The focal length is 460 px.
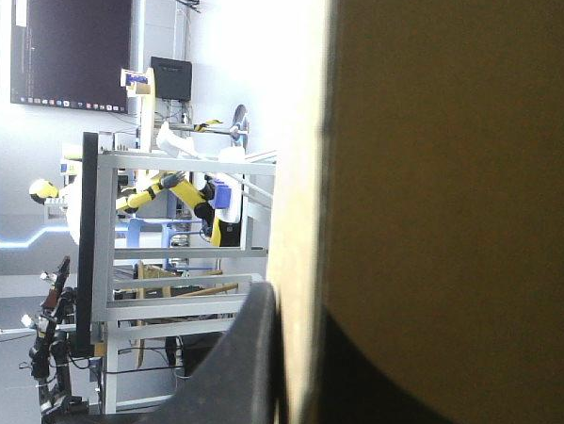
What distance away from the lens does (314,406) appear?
2.66 inches

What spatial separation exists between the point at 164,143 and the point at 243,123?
1710 mm

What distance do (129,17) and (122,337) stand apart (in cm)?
524.4

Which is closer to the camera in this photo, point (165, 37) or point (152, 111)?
point (152, 111)

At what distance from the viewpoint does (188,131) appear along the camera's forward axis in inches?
179.38

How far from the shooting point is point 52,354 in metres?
1.850

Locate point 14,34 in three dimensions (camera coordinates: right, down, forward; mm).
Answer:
(-3205, -2134, 5531)

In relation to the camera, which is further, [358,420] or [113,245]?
[113,245]

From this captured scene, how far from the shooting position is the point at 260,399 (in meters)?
0.070

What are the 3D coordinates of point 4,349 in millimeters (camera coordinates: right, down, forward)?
(-3030, 1493, 5178)

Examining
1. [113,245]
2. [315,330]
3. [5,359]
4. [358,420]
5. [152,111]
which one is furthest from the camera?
[5,359]

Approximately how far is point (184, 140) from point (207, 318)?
0.913 metres

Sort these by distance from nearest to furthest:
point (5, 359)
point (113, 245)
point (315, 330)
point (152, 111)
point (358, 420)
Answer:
1. point (358, 420)
2. point (315, 330)
3. point (113, 245)
4. point (152, 111)
5. point (5, 359)

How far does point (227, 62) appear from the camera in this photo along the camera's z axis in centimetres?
455.4

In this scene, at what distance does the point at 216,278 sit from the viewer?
304.6cm

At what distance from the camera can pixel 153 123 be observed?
11.479 feet

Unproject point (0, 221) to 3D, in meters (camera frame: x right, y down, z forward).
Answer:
(-3.403, 0.116, 5.672)

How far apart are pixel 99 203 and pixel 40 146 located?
15.480 ft

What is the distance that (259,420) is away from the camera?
0.064 metres

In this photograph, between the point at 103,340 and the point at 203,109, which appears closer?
the point at 103,340

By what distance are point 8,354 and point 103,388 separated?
151.59 inches

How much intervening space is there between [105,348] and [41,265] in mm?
4606

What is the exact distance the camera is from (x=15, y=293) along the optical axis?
5.624 metres
